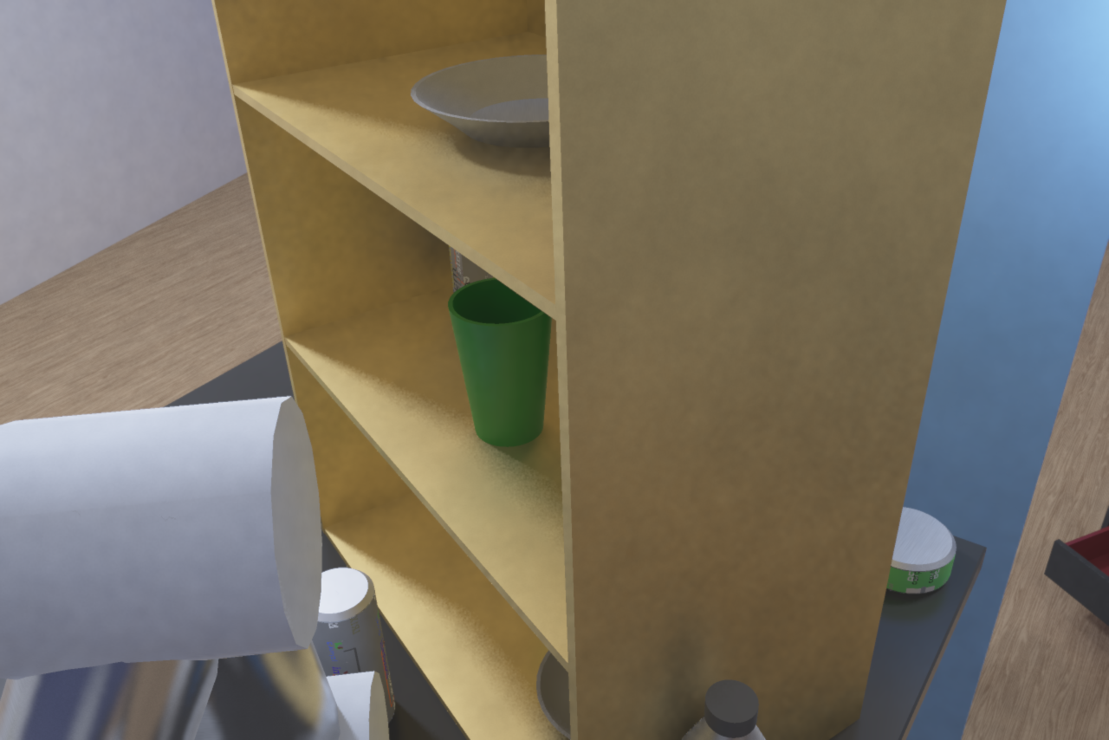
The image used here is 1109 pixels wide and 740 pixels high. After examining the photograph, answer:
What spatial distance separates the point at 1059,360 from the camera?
3.354ft

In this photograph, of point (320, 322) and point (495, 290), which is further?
point (320, 322)

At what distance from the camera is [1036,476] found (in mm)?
1096

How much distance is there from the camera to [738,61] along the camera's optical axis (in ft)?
1.257

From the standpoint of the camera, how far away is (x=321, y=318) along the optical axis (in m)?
0.832

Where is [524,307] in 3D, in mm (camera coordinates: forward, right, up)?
(674, -21, 44)

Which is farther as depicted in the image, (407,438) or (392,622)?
(392,622)

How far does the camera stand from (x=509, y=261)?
43.3cm

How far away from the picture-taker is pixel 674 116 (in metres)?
0.377

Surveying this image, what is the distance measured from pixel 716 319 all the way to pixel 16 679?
335 millimetres

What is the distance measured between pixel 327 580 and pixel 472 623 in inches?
6.82

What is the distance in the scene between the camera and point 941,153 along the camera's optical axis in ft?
1.589

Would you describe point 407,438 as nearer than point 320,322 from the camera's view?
Yes

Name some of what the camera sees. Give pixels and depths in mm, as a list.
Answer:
- cup (502, 360): 628 mm

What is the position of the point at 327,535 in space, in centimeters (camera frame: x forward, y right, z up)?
(93.1, -22.1, -16.1)

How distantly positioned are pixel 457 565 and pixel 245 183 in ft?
12.196

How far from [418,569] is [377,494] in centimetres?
10.6

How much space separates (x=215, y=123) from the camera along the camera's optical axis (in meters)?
4.106
